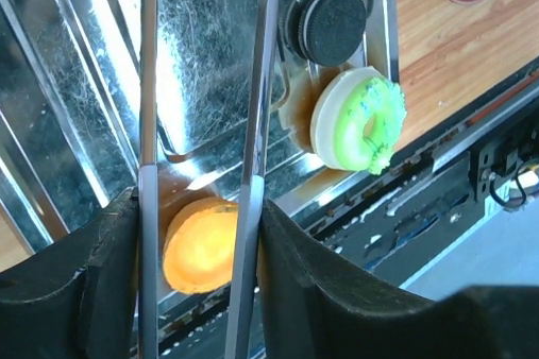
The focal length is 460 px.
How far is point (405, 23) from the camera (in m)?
0.319
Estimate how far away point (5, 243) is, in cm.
23.0
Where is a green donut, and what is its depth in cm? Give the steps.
Location: (374, 103)
Edge pixels: (354, 169), (384, 80)
Apparent size = √((384 - 354)² + (169 - 80)²) = 94 px
Actual size ≈ 5.8 cm
Depth = focal length × actual size / apparent size = 460 × 5.8 / 94 = 28.4 cm
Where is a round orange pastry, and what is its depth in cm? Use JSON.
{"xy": [199, 249], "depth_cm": 26.0}
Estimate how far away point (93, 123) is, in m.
0.228
